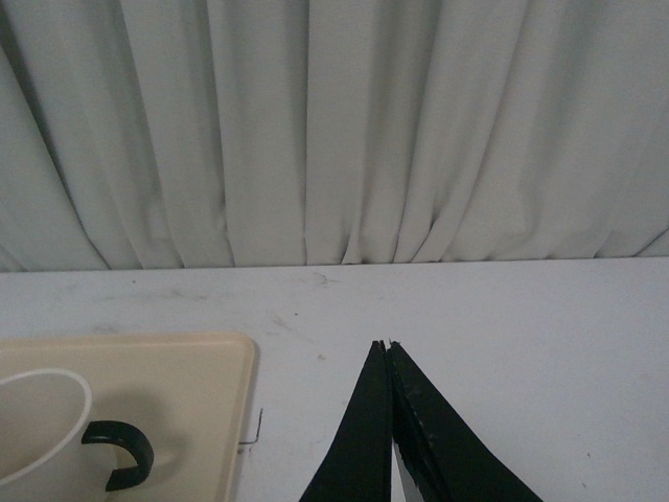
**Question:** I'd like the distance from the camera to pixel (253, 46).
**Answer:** 39.8 cm

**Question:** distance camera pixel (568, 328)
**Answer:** 48.0 cm

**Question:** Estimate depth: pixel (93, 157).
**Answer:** 45.8 cm

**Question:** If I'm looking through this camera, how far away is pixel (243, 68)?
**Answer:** 40.6 cm

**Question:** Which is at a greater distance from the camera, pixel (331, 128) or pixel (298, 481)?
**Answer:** pixel (331, 128)

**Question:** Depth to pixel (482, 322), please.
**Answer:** 48.7 cm

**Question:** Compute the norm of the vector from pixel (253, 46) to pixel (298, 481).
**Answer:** 38.7 cm

